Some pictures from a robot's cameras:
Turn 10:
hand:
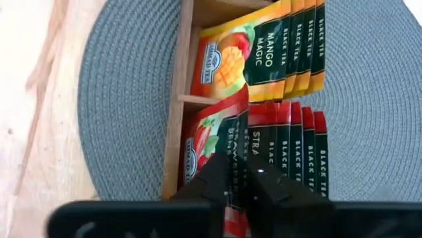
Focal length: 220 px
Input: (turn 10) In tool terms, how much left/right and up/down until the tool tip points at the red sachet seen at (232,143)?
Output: left: 0.2 centimetres and up: 1.1 centimetres
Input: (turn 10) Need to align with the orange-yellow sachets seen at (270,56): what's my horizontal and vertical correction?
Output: right: 2.1 centimetres and up: 4.7 centimetres
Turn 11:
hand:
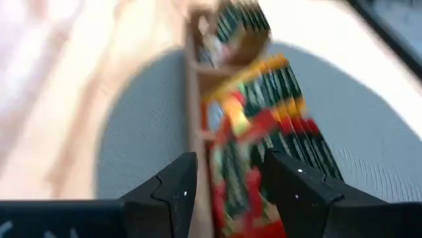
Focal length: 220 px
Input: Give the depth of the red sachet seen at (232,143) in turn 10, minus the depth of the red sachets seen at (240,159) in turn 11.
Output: -3.5 centimetres
